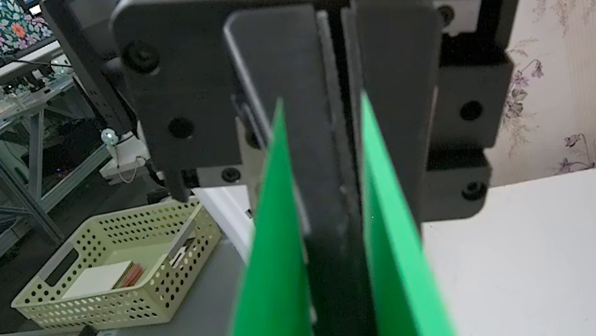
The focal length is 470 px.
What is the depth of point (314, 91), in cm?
8.6
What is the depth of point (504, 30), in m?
0.121
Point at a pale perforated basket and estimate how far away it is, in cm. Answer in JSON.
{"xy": [108, 239], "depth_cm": 92.0}
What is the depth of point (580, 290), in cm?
50.3
